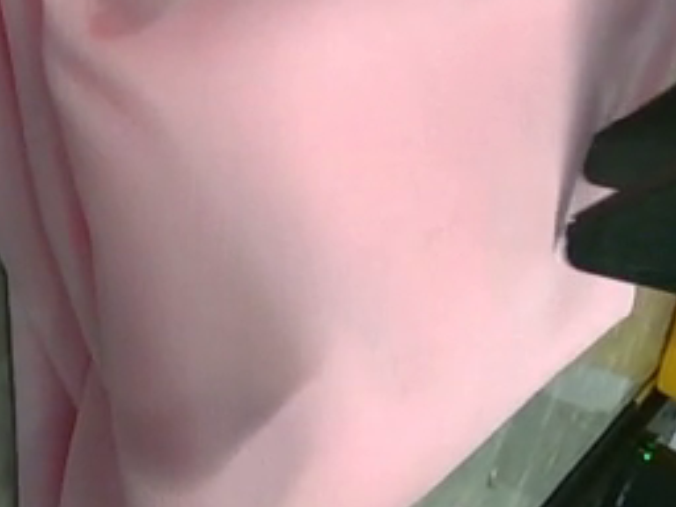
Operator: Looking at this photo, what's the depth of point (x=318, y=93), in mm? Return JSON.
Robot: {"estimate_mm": 171}
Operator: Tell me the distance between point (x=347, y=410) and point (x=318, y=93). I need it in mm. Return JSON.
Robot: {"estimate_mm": 55}
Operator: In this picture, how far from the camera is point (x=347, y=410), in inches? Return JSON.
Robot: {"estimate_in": 7.2}
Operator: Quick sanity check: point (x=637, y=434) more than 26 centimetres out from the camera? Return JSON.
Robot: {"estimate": true}
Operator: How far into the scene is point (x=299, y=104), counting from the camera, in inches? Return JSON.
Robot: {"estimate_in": 6.5}
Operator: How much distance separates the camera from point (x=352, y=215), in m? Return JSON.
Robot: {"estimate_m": 0.184}
